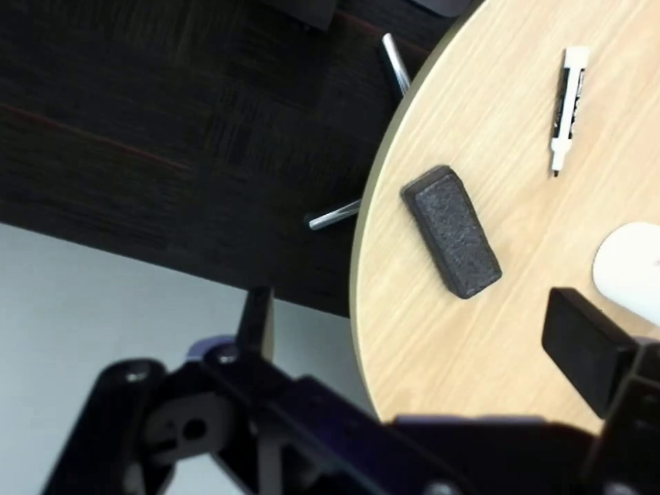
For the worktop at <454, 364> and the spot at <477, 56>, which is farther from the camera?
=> worktop at <454, 364>
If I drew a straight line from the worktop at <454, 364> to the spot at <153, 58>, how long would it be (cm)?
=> 85.9
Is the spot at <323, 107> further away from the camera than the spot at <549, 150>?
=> yes
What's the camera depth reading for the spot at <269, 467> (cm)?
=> 9.8
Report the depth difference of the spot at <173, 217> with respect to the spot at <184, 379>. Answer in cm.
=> 102.1
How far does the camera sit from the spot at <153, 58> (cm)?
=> 102.6
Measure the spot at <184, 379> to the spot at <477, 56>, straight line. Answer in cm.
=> 42.7
